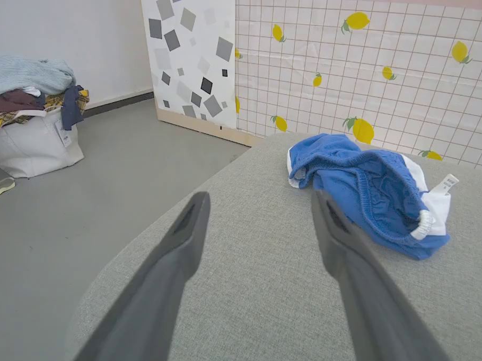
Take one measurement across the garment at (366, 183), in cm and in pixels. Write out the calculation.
Physical size: about 21.7 cm
Edge pixels: (303, 140), (449, 239)
Apparent size = sqrt((449 - 303)^2 + (239 - 140)^2) = 176 px
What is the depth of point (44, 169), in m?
1.083
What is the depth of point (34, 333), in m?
0.569
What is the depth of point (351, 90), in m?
0.933
